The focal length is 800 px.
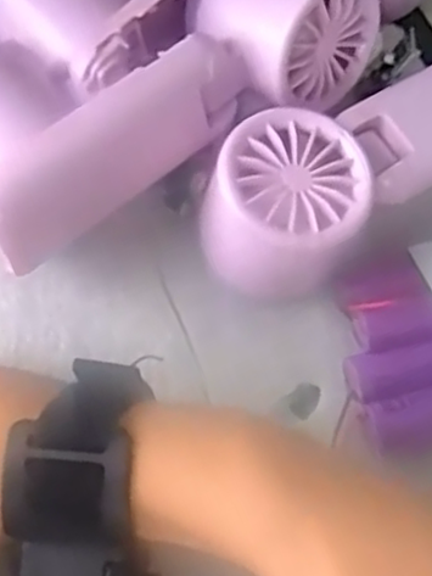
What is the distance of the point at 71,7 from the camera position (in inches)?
13.63

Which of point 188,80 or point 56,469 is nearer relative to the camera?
point 56,469

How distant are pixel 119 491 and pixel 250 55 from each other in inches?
6.53

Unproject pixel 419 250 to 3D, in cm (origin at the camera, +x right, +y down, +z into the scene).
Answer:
(7.7, -1.4, 30.7)

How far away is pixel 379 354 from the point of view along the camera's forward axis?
291 millimetres

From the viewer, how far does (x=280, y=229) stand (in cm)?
26.8

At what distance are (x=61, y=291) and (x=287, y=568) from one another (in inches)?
5.72

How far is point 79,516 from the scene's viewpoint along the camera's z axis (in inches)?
8.74

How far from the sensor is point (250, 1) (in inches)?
12.16

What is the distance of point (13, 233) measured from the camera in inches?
10.21

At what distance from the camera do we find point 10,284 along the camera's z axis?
305 mm

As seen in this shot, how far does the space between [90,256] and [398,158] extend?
0.121 m

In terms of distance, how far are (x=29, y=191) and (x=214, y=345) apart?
9.5cm

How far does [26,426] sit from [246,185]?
10.8cm

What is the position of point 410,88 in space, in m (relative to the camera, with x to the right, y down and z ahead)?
(0.076, -0.078, 0.316)

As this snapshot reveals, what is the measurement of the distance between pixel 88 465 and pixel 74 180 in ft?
0.325

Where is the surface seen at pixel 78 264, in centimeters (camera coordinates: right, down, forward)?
(-5.3, -0.9, 30.5)

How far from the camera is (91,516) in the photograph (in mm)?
221

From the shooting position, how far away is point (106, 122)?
0.869ft
